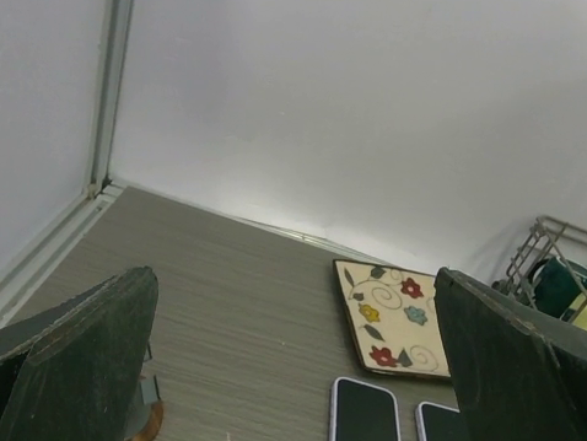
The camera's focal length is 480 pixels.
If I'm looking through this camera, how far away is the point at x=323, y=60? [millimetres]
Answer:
Around 672 millimetres
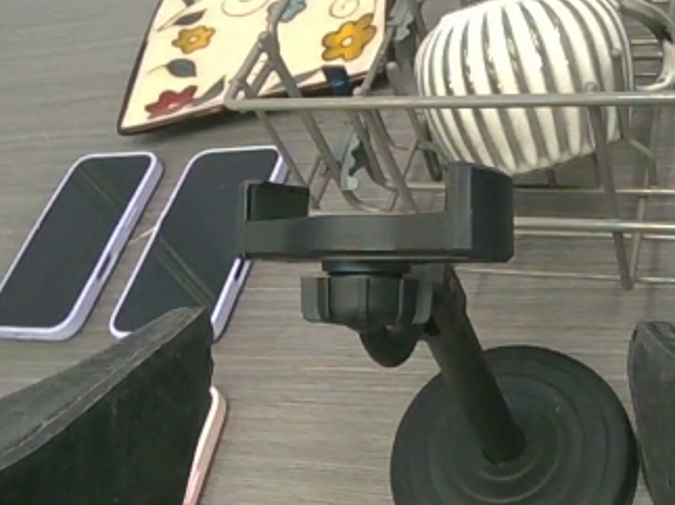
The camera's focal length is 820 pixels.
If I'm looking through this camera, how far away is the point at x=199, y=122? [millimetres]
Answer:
Around 615 millimetres
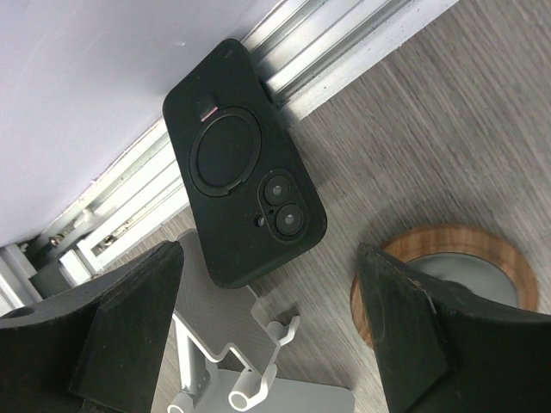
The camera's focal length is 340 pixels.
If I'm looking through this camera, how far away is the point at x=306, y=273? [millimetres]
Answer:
Around 212 millimetres
